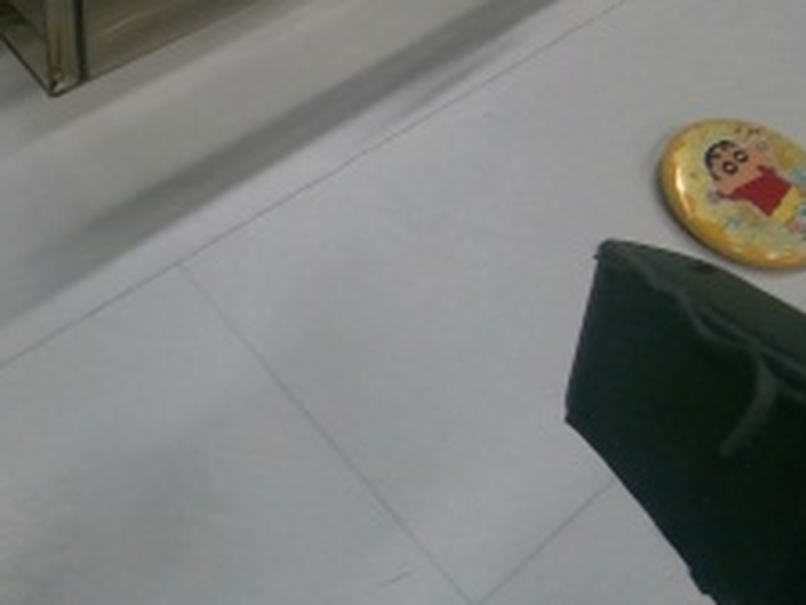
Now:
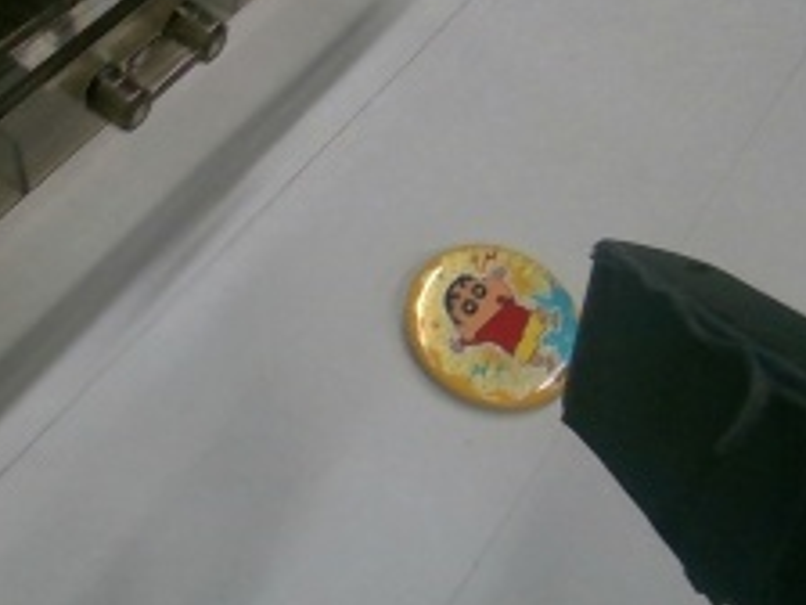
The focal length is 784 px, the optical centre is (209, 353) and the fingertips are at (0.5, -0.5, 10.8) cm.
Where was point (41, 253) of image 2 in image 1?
[314, 51]
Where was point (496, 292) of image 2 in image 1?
[757, 161]
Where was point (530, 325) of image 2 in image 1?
[789, 196]
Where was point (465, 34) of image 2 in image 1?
out of view
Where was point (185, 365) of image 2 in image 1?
[439, 166]
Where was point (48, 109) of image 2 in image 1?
out of view
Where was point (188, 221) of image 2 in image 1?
[455, 52]
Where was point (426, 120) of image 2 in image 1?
[694, 16]
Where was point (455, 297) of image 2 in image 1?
[715, 156]
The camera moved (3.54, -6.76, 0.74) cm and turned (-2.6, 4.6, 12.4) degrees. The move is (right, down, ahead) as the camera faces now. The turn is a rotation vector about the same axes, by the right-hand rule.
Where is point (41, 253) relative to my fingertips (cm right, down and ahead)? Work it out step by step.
Same point in image 1: (314, 51)
Lens distortion: small
Corrected for the turn = (314, 51) rotated by (2.6, -4.6, -12.4) degrees = (180, 2)
Shift in y = 2 − 253 = -251 px
Pixels from centre = 2 − 353 = -351 px
Depth = (focal length × move down − pixels from centre × move ahead) / shift = (784 × (-6.76) − (-351) × 0.74) / (-251) = (-5299.84 − (-259.74)) / (-251) = -5040.1 / (-251) = 20.1 cm
Right of the camera = (x − centre x) × depth / focal length = (41 − 209) × 20.1 / 784 = -4.3 cm
Down from the camera = (y − centre y) × depth / focal length = (253 − 353) × 20.1 / 784 = -2.6 cm
From the fingertips = (right, down, depth) − fingertips = (-4.3, -2.6, 20.1) − (0.5, -0.5, 10.8) = (-4.8, -2.1, 9.3) cm
Is that point where the fingertips would close? no
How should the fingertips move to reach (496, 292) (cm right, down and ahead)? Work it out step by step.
Same point in image 1: (757, 161)
Lens distortion: small
Corrected for the turn = (757, 161) rotated by (2.6, -4.6, -12.4) degrees = (621, 30)
Shift in y = 30 − 292 = -262 px
Pixels from centre = 30 − 353 = -323 px
Depth = (focal length × move down − pixels from centre × move ahead) / shift = (784 × (-6.76) − (-323) × 0.74) / (-262) = (-5299.84 − (-239.02)) / (-262) = -5060.82 / (-262) = 19.3 cm
Right of the camera = (x − centre x) × depth / focal length = (496 − 209) × 19.3 / 784 = 7.1 cm
Down from the camera = (y − centre y) × depth / focal length = (292 − 353) × 19.3 / 784 = -1.5 cm
From the fingertips = (right, down, depth) − fingertips = (7.1, -1.5, 19.3) − (0.5, -0.5, 10.8) = (6.6, -1.0, 8.5) cm
Is that point where the fingertips would close? no
